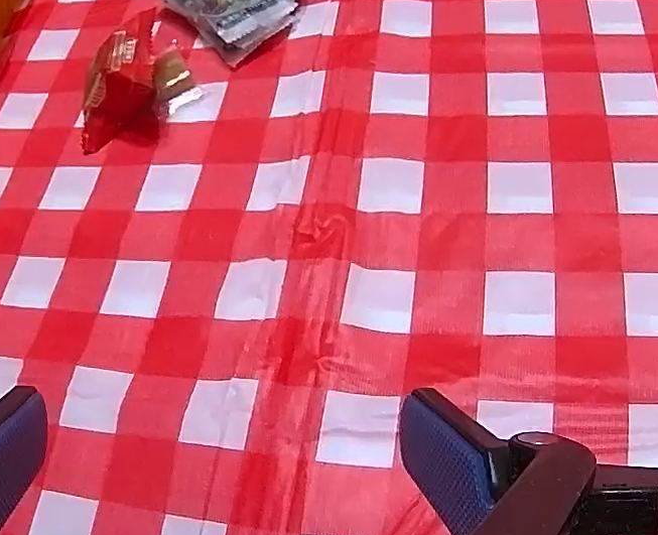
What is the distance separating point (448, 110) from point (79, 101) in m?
0.208

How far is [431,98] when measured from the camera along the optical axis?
35.4 centimetres

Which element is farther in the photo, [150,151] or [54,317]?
[150,151]

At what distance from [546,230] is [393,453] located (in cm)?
11.2

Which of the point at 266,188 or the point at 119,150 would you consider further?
the point at 119,150

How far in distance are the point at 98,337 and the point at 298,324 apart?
0.294 ft

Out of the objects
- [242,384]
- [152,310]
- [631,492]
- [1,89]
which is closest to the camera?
[631,492]

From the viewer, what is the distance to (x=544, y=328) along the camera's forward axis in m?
0.283

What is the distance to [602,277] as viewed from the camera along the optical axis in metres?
0.289

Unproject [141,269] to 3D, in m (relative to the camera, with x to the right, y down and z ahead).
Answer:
(-0.084, 0.001, 0.331)

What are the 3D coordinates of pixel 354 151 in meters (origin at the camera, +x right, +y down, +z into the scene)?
(0.012, -0.053, 0.342)

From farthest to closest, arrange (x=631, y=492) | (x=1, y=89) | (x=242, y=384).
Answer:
(x=1, y=89), (x=242, y=384), (x=631, y=492)

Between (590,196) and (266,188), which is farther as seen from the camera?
(266,188)

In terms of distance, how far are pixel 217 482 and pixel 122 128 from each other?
202 millimetres

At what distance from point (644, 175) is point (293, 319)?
0.540 ft

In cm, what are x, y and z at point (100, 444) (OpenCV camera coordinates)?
(-9.0, 7.2, 28.7)

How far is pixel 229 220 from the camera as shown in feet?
1.104

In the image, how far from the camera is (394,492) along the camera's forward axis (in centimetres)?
25.9

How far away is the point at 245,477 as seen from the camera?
0.887 feet

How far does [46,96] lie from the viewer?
16.16 inches

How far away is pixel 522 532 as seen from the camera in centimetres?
7.5

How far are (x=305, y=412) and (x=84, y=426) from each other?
0.303 feet

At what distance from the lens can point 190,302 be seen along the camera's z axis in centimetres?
31.7
